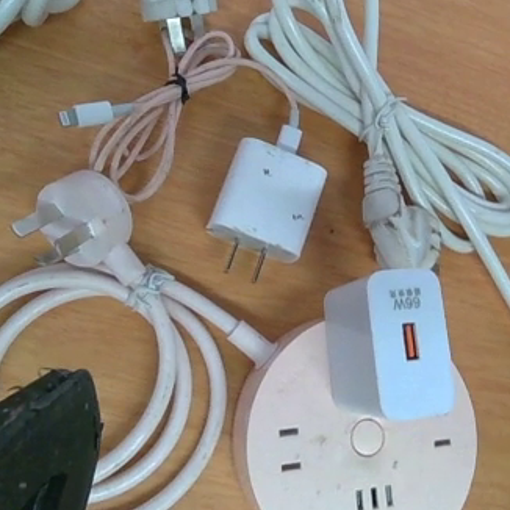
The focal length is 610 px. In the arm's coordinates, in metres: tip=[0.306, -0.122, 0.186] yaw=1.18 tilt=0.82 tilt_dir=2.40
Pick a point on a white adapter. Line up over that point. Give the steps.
White adapter: pixel (385, 323)
Where the gripper would land: (184, 389)
Error right in the picture ≈ 0.057 m
Error up in the picture ≈ 0.022 m
Picture right, in the arm's axes = (cos(yaw), sin(yaw)) = (cos(1.18), sin(1.18)) = (0.381, 0.925)
Picture up, in the arm's axes = (-sin(yaw), cos(yaw)) = (-0.925, 0.381)
Move = error right × picture right + error up × picture up = 0.057 × (0.381, 0.925) + 0.022 × (-0.925, 0.381) = (0.001, 0.061) m
New position = tip + move = (0.306, -0.122) + (0.001, 0.061) = (0.307, -0.061) m
Distance to move = √(0.001² + 0.061²) = 0.061 m
Lined up already (within 0.02 m)? 0.061 ≥ 0.02, so no
